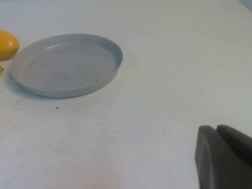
Q: In this image, which is closer: the grey plate @ (67, 67) or pixel (139, 38)?
A: the grey plate @ (67, 67)
Q: please estimate depth for pixel (207, 180)
Use centimetres.
A: around 10.2 cm
Q: Quick one: depth of pixel (94, 79) (centimetres)?
A: around 39.8 cm
Q: Please tell me whether pixel (104, 8) or pixel (218, 113) is farther from the camera.
A: pixel (104, 8)
